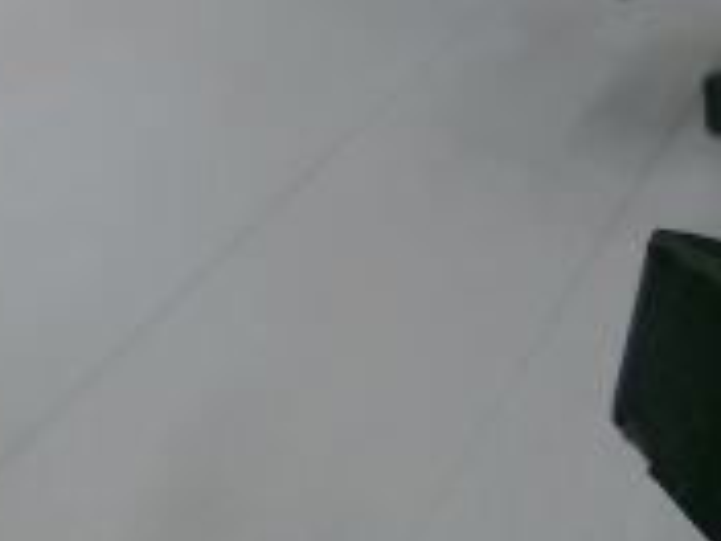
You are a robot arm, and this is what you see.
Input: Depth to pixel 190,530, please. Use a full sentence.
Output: The distance from the camera to pixel 190,530 is 8.0 inches.
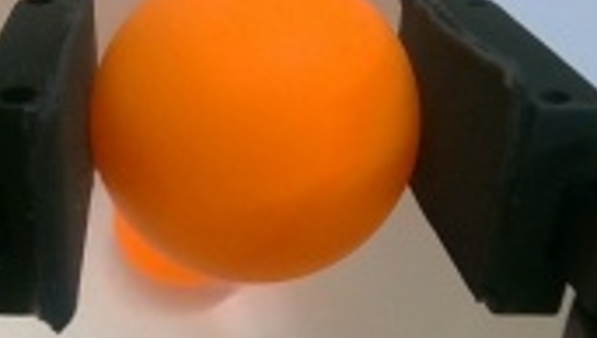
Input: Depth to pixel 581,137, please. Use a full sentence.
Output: The distance from the camera to pixel 581,137 is 3.3 inches.
